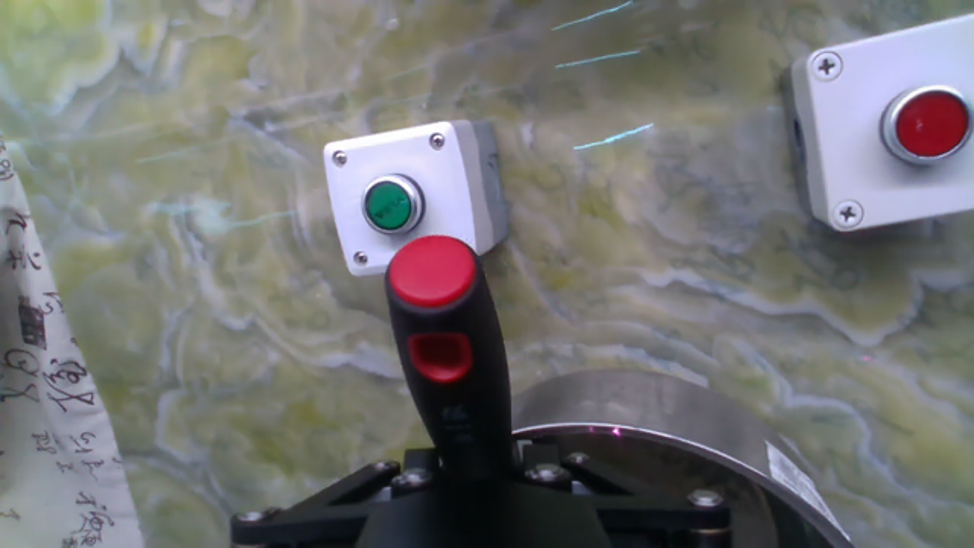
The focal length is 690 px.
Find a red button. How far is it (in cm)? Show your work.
Location: (935, 114)
Opposite edges: (932, 92), (932, 157)
Size in the image = 157 - 92 = 65 px
Real size ≈ 2.4 cm
Depth = focal length × real size / size in the image = 690 × 2.4 / 65 = 25.5 cm
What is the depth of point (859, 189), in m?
0.279
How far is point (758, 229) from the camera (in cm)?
36.9
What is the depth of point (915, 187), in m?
0.273
